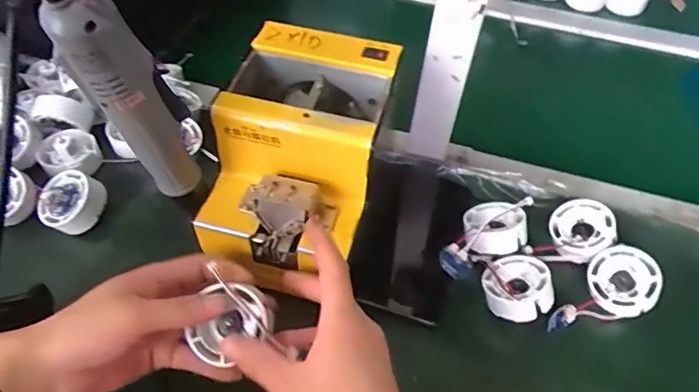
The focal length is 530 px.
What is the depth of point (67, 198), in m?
0.477
